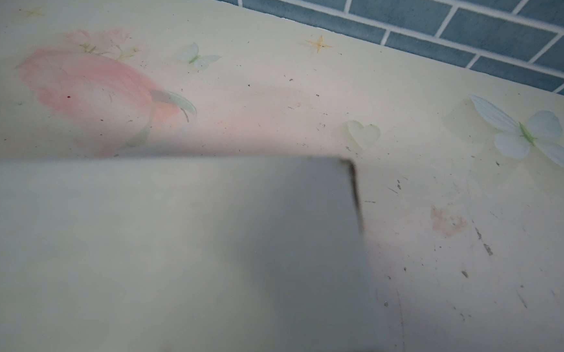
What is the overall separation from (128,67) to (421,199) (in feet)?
1.03

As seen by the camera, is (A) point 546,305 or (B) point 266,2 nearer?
(A) point 546,305

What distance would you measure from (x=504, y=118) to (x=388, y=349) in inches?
10.83

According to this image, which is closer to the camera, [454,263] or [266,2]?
[454,263]

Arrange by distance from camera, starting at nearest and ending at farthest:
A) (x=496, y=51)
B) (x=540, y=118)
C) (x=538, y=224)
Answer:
(x=538, y=224), (x=540, y=118), (x=496, y=51)

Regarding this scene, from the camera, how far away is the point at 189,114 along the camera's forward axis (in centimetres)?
21.5

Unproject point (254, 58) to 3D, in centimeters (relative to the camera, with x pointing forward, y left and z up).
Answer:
(26.3, 3.1, 12.8)

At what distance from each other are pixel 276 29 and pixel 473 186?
0.28 m

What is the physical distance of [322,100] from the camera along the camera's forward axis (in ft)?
0.78

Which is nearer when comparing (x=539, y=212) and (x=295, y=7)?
(x=539, y=212)

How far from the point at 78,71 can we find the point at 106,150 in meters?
0.11

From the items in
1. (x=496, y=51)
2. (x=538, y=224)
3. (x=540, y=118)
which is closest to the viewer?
(x=538, y=224)

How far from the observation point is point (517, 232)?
0.582 ft

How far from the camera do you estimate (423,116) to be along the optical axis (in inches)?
9.33

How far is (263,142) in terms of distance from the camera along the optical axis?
205mm

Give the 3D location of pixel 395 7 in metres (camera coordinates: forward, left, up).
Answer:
(0.285, -0.148, 0.203)

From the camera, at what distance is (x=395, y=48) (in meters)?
0.32

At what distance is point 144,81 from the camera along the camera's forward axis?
23.2 centimetres

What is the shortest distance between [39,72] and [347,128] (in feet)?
1.00

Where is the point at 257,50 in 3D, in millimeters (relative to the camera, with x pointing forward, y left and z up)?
(270, 29, 140)

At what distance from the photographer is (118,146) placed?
0.19 meters

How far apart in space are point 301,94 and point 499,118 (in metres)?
0.23

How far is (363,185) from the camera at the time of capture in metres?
0.19
